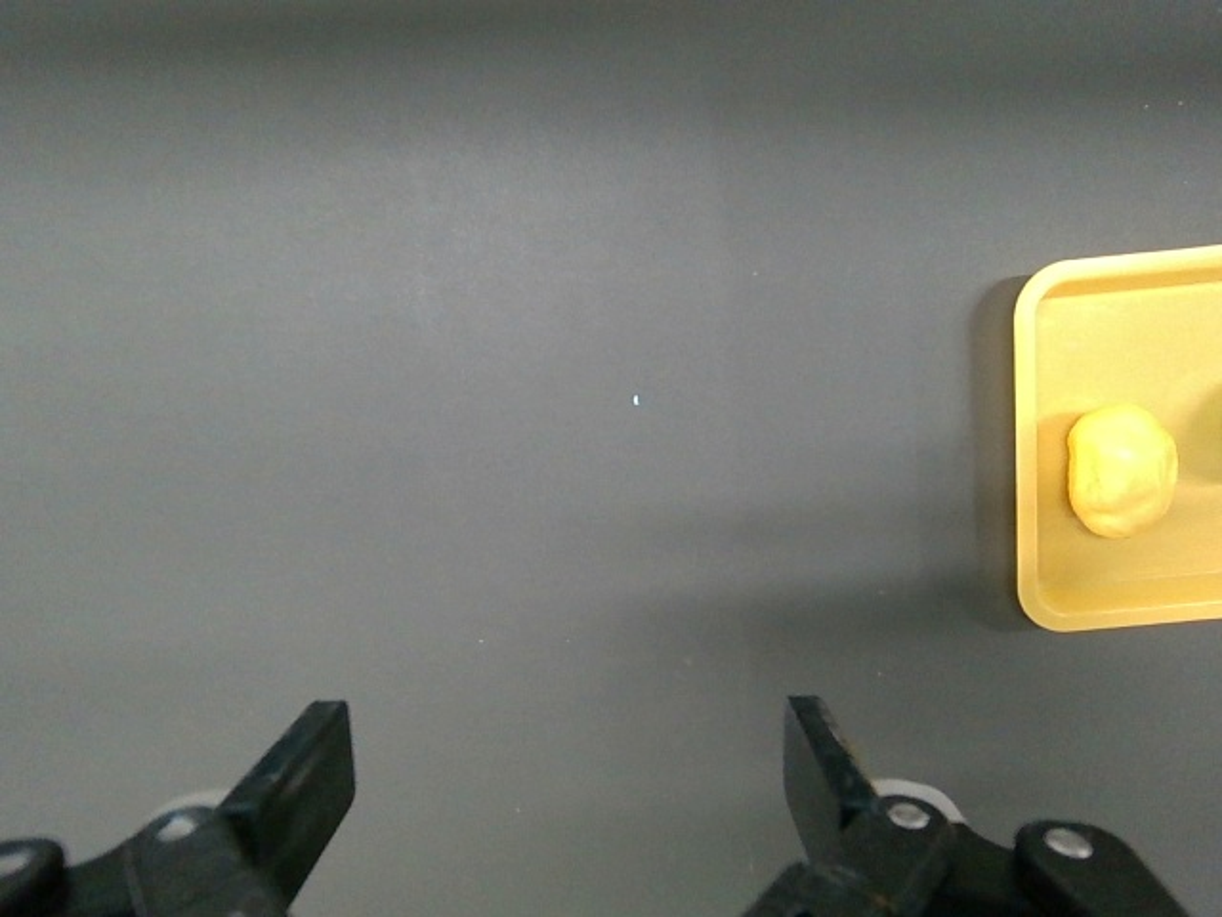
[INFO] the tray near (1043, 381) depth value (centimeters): 53.3
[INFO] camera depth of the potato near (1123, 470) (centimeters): 50.3
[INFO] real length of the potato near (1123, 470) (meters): 0.094
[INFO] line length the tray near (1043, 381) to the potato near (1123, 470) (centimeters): 8.1
